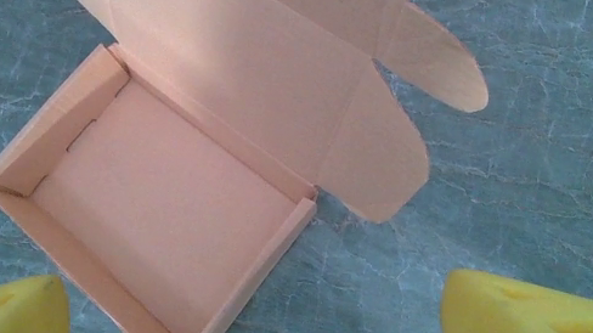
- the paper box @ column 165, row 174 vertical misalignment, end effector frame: 8.6 centimeters down
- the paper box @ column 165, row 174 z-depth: 28.8 centimeters
